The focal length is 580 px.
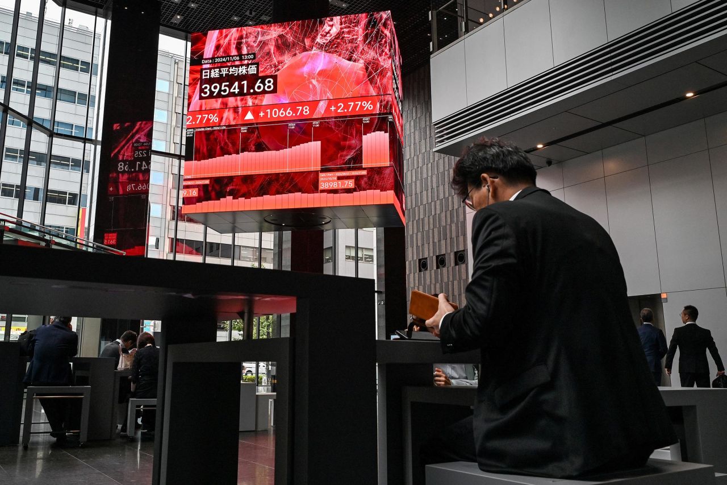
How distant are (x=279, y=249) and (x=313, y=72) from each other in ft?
19.5

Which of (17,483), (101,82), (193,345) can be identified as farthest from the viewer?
(101,82)

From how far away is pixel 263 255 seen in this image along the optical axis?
14352 millimetres

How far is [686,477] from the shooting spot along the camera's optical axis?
1155 mm

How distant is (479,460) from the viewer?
1.16m

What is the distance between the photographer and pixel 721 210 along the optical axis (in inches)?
291

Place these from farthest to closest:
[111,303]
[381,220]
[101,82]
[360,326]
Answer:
[101,82] → [381,220] → [111,303] → [360,326]

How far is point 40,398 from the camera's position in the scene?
18.6ft

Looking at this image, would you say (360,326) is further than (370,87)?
No

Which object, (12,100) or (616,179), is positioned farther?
(12,100)

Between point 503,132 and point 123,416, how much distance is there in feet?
20.6

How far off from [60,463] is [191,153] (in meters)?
4.86

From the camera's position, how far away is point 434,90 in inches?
370

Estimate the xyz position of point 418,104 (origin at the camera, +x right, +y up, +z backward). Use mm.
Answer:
(1474, 3711, -15602)

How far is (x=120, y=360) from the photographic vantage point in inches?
291

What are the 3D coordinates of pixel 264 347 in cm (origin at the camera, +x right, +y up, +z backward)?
(-19, -21, -114)

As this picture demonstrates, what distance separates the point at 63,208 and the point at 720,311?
11.3 meters

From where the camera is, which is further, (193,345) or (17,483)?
(17,483)

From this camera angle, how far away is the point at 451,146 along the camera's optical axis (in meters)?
8.99

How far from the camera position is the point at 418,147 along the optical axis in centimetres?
1560

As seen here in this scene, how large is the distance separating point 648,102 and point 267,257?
9.52m

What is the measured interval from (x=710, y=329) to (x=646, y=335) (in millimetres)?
1465

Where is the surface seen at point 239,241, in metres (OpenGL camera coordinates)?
(-2.96, 0.01, -13.85)
